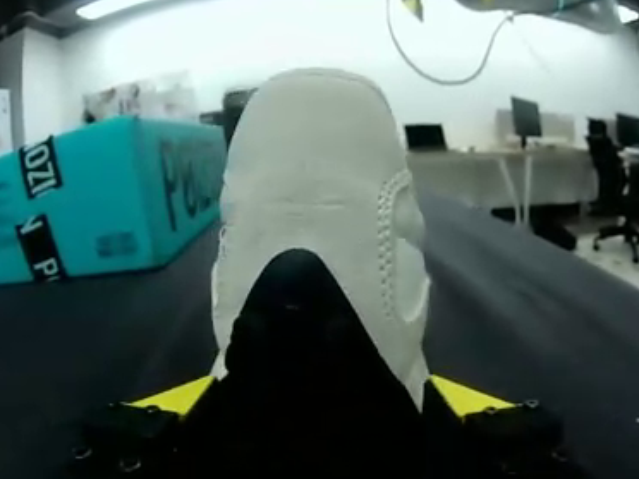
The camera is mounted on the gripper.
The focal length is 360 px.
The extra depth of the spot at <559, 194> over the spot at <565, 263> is 9.7 ft.
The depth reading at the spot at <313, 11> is 9.3 ft.
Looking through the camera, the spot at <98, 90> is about 9.6 ft away.
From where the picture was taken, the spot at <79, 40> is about 9.1 ft away.
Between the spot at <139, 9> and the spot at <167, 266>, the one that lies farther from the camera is the spot at <139, 9>.
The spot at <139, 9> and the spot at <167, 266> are 12.2 ft apart.
